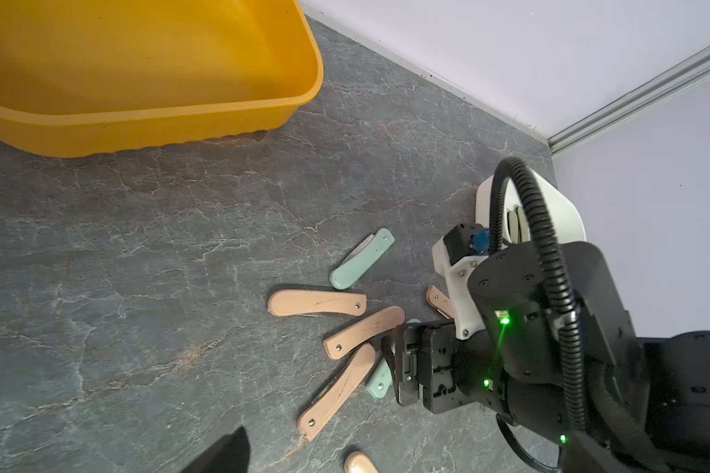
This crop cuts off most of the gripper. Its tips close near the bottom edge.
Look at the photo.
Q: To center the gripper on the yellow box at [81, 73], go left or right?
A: left
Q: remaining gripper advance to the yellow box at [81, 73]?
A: 0.217 m
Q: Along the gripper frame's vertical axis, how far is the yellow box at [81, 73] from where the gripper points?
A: up 0.103 m
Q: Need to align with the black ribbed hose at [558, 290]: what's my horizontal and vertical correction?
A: right 0.068 m, then up 0.021 m
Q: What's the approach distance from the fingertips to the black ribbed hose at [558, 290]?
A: 0.054 m
